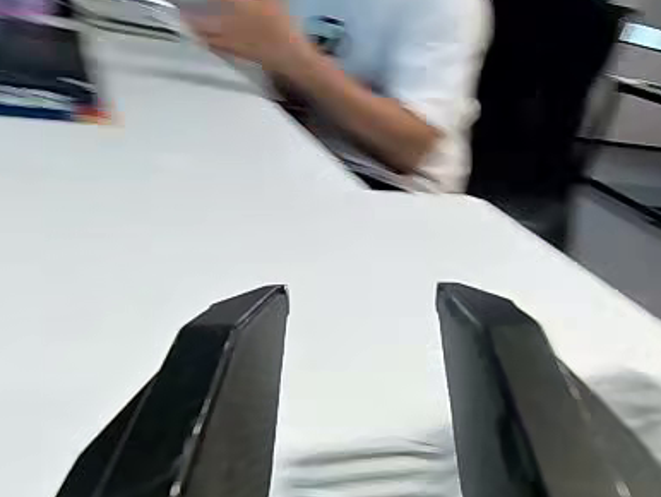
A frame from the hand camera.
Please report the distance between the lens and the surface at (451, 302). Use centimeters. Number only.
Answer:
8.7
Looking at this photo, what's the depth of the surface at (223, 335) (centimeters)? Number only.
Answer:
7.4
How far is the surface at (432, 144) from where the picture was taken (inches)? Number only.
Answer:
31.0
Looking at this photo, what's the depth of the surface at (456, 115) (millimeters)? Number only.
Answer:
820
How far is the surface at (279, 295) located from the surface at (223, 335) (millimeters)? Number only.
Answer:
22
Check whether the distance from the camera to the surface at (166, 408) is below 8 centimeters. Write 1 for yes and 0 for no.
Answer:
1
